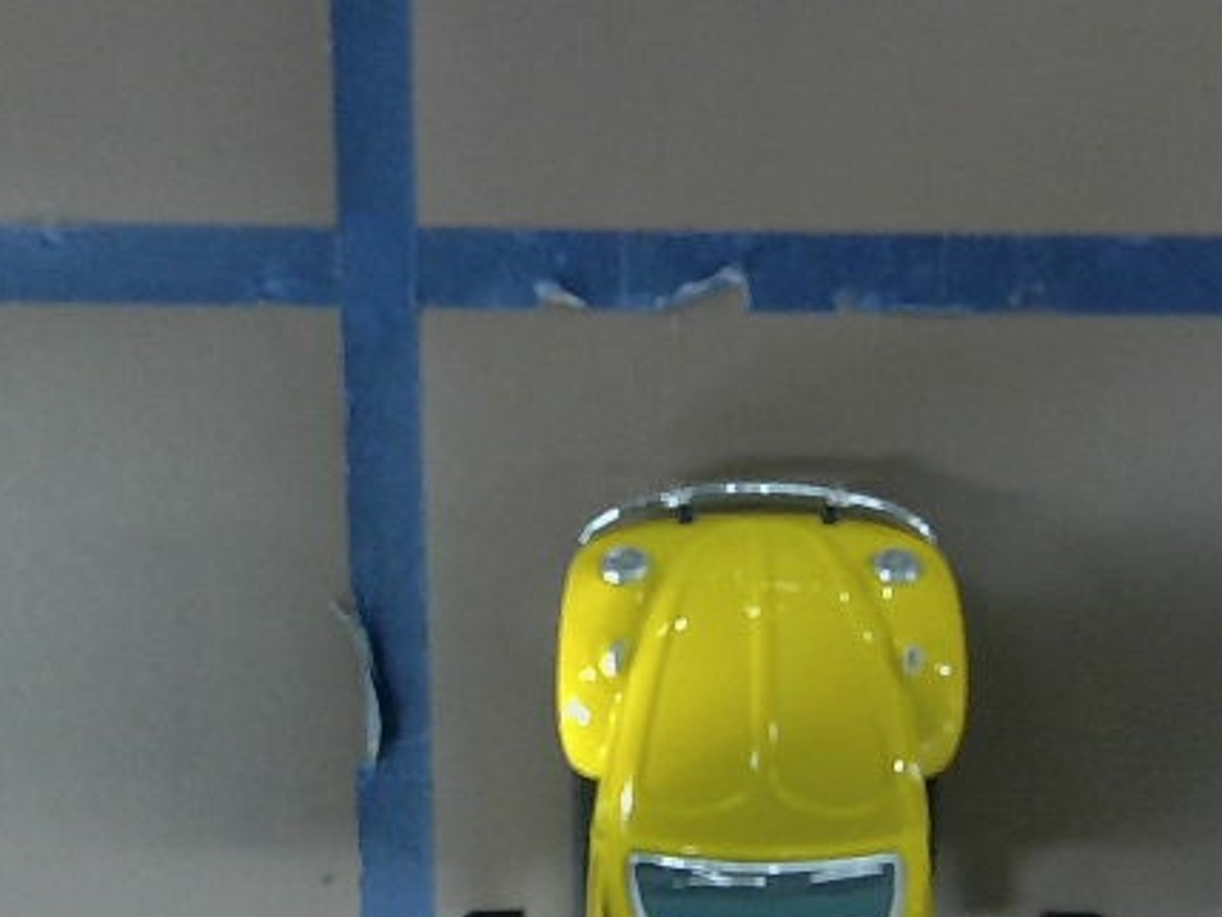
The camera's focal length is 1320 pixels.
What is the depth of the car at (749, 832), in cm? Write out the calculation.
Physical size ≈ 3.9 cm
Endpoints: (588, 832), (930, 832)
Size in the image = 930 - 588 = 342 px
Distance = focal length × physical size / size in the image = 1320 × 3.9 / 342 = 15.1 cm
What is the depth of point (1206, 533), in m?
0.175
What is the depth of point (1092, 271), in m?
0.170
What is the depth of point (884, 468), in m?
0.174
